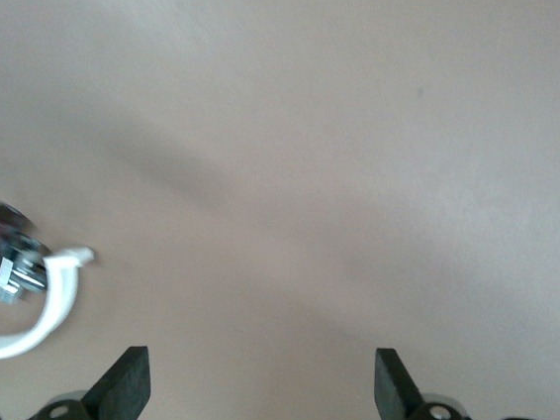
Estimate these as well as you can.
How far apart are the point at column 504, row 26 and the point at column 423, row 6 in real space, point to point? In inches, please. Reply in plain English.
The distance separating the point at column 504, row 26 and the point at column 423, row 6 is roughly 2.5 in.
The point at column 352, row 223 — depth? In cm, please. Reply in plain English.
Looking through the camera, the point at column 352, row 223 is about 32.9 cm away.
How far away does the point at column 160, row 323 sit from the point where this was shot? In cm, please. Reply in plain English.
The camera sees the point at column 160, row 323 at a depth of 35.2 cm.
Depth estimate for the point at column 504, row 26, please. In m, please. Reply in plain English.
Seen from the camera, the point at column 504, row 26 lies at a depth of 0.292 m.
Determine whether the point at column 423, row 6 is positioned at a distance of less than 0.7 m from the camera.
Yes
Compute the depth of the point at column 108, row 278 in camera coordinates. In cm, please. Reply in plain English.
Relative to the camera, the point at column 108, row 278 sits at a depth of 34.2 cm.
